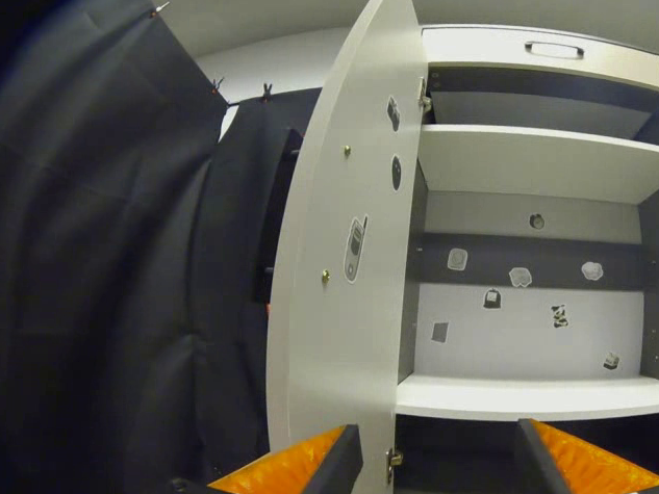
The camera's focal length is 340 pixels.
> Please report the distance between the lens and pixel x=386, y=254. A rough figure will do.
about 34 cm
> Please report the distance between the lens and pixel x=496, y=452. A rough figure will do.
about 49 cm
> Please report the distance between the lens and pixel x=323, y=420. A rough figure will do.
about 19 cm
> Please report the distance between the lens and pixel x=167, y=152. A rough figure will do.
about 96 cm
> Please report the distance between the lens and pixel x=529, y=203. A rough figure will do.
about 61 cm
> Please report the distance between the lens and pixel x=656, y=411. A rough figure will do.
about 22 cm
